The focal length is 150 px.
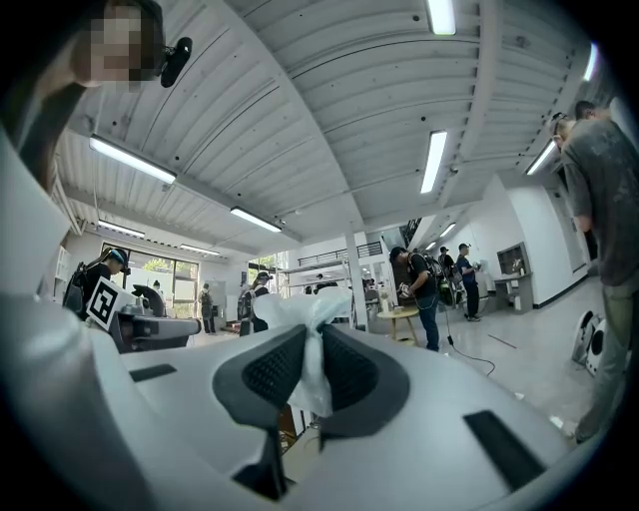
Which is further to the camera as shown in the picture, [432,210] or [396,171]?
[432,210]

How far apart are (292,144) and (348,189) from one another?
1.13 metres

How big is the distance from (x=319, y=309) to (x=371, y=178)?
2747mm

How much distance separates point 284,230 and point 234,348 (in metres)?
3.96

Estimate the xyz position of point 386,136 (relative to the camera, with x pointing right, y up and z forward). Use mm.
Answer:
(894, 1499, 1558)

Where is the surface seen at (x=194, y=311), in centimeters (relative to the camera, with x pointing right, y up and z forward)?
(-443.0, -214.9, 430.7)

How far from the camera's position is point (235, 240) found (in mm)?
4120

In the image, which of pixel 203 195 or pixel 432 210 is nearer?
pixel 203 195

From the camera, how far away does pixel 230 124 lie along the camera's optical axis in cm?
122.2

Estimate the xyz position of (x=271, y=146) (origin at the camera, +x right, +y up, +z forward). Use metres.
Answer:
(-0.585, 1.337, 1.624)

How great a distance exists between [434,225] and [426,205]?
1.26 metres

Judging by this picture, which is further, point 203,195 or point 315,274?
point 315,274

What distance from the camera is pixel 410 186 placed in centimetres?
252.5

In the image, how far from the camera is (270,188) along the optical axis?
2.37 m

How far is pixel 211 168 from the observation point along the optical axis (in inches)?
67.91

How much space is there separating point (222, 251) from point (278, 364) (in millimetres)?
5310

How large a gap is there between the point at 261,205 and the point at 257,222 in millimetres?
384

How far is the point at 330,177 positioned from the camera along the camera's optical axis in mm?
2258

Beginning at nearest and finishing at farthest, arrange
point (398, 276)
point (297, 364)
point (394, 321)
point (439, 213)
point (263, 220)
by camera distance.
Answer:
point (297, 364) < point (394, 321) < point (263, 220) < point (439, 213) < point (398, 276)

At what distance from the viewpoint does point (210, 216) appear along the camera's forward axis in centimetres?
279.4

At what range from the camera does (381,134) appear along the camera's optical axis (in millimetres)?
1532

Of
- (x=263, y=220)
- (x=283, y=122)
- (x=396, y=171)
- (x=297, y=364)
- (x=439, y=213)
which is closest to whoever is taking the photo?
(x=297, y=364)

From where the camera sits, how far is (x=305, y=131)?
1.49 meters
